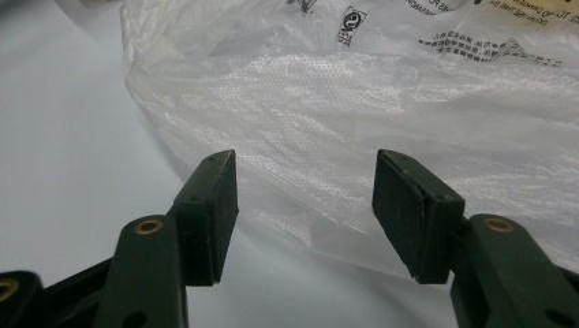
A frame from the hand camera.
For the spot at pixel (515, 108) versus the spot at pixel (93, 101), the deeper object is the spot at pixel (93, 101).
Relative to the camera, the spot at pixel (198, 196) sits at a depth of 71 millimeters.
Looking at the spot at pixel (327, 306) and the spot at pixel (66, 99), the camera sits closer to the spot at pixel (327, 306).
The vector from the spot at pixel (327, 306) to the spot at pixel (66, 99) has a length of 249 millimeters.
The spot at pixel (384, 200) sits 92 millimeters from the camera.
The camera is separated from the spot at pixel (208, 74) by 132 millimeters.
